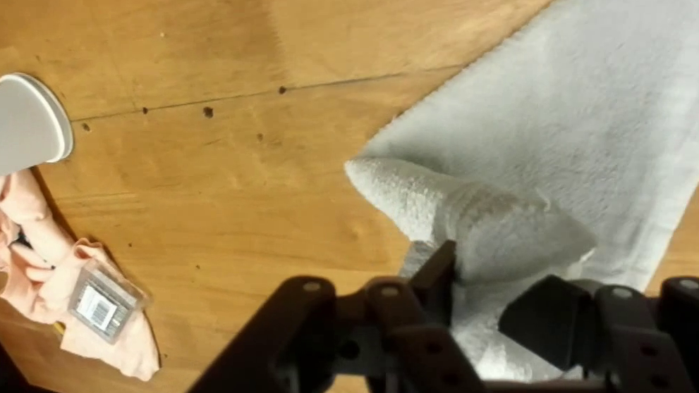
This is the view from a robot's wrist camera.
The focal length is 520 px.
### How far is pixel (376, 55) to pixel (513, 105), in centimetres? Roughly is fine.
9 cm

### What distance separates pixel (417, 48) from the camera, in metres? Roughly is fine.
0.30 m or so.

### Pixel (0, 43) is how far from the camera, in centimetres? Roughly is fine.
49 cm, roughly.

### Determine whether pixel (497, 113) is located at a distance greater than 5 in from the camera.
Yes

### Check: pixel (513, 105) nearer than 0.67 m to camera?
Yes

